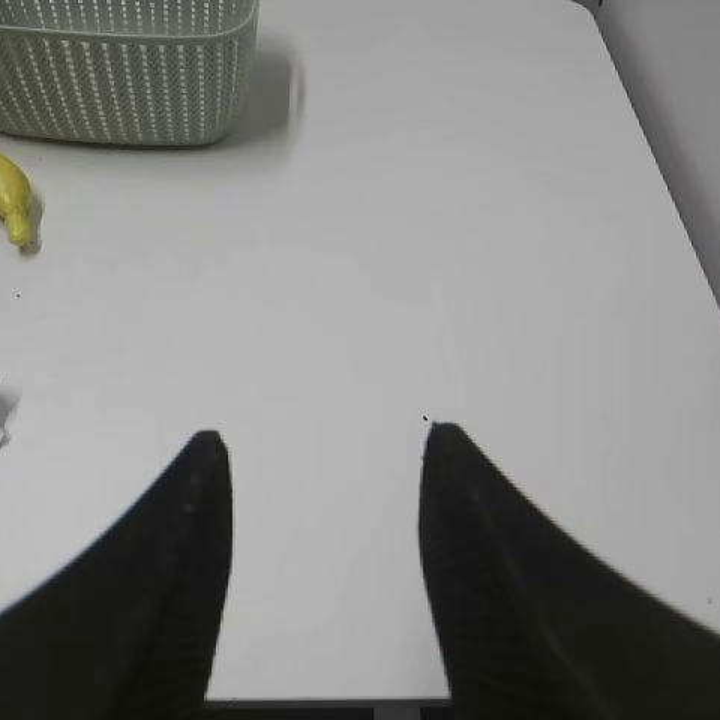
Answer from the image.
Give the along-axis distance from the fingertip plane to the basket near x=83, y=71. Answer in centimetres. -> 38.0 centimetres
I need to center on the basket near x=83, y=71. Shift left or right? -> Left
